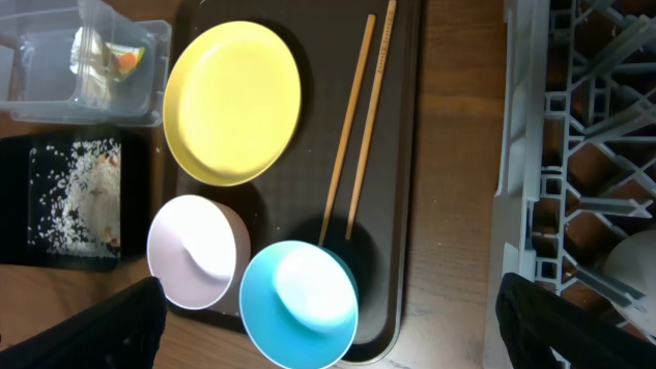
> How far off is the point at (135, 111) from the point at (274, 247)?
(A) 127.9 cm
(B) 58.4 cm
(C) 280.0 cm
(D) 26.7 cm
D
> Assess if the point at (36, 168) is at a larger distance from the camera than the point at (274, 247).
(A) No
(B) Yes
B
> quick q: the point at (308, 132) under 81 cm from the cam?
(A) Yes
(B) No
A
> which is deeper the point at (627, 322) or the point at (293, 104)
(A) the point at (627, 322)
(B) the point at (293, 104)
B
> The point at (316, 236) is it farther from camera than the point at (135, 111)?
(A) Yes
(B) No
B
